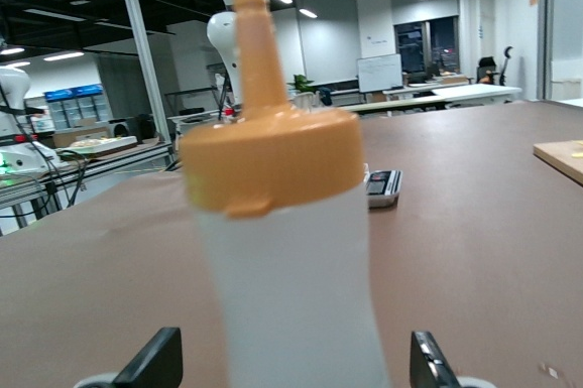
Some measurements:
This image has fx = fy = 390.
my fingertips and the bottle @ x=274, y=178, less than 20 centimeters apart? yep
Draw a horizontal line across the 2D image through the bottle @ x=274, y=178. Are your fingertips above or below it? below
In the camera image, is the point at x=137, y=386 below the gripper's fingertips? yep
